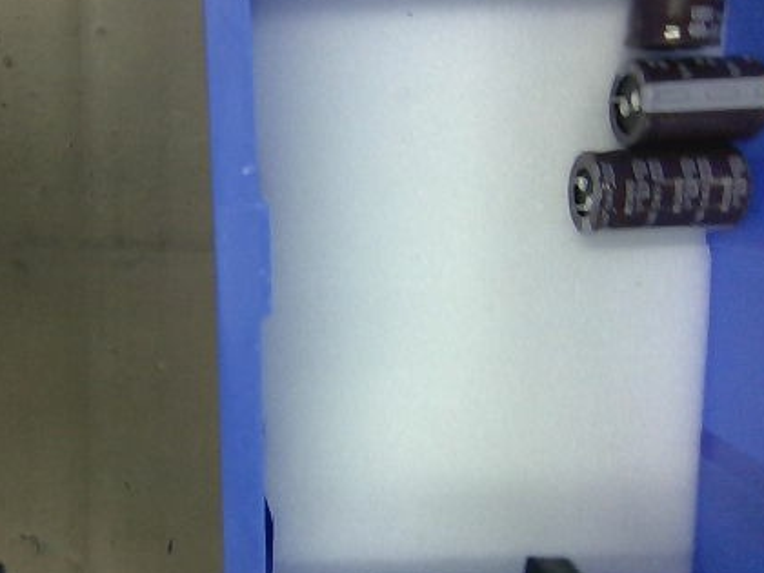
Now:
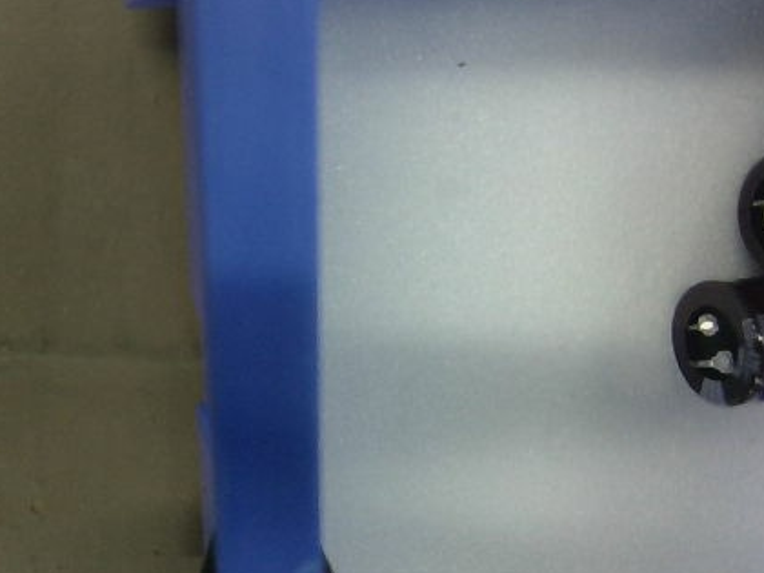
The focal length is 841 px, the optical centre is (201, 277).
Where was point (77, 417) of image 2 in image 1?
[187, 297]
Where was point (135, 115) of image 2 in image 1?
hidden
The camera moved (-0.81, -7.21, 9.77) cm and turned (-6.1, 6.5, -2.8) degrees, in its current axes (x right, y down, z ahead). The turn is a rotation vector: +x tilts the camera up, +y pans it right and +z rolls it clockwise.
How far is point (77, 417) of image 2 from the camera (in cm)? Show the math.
Same point in image 1: (187, 297)
Lens distortion: small
Without the rotation = (187, 297) rotated by (6.1, -6.5, 2.8) degrees = (92, 204)
Disparity in y = 204 - 417 = -213 px
Pixels from centre = 204 - 277 = -73 px
Depth = (focal length · move down - pixels from centre · move ahead) / disparity = (841 · (-7.21) - (-73) · 9.77) / (-213) = (-6063.61 - (-713.21)) / (-213) = -5350.4 / (-213) = 25.1 cm
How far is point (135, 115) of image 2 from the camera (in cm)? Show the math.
Same point in image 1: hidden, so can't triangulate
Estimated depth ≈ 22.9 cm
